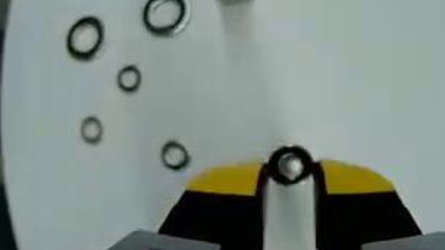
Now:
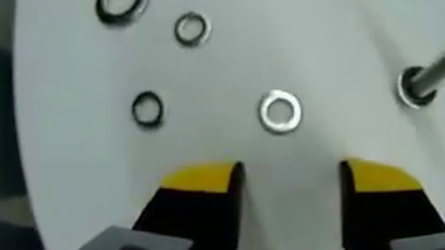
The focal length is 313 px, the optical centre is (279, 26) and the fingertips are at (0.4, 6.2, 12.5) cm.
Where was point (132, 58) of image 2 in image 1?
[87, 88]
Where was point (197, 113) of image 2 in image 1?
[124, 144]
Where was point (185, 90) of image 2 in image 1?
[119, 124]
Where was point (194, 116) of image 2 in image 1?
[122, 145]
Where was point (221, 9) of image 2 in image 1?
[154, 69]
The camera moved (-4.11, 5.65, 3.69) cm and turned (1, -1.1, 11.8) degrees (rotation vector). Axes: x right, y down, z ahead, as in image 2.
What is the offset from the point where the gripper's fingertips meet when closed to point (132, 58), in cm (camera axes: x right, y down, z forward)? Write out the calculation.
Same point in image 1: (87, 88)
Lens distortion: too large to triangulate
Depth by eye ≈ 14.9 cm
Right of the camera ≈ -7.6 cm
Down from the camera ≈ 1.6 cm
Offset = (right, down, depth) − fingertips = (-7.6, 1.6, 14.9) − (0.4, 6.2, 12.5) = (-8.0, -4.6, 2.4) cm
If I closed now, would that point be between the fingertips? no
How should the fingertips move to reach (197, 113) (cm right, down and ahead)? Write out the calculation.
Same point in image 1: (124, 144)
Lens distortion: too large to triangulate
Depth by eye ≈ 13.5 cm
Right of the camera ≈ -3.7 cm
Down from the camera ≈ 4.0 cm
Offset = (right, down, depth) − fingertips = (-3.7, 4.0, 13.5) − (0.4, 6.2, 12.5) = (-4.1, -2.2, 1.0) cm
If I closed now, would that point be between the fingertips? no
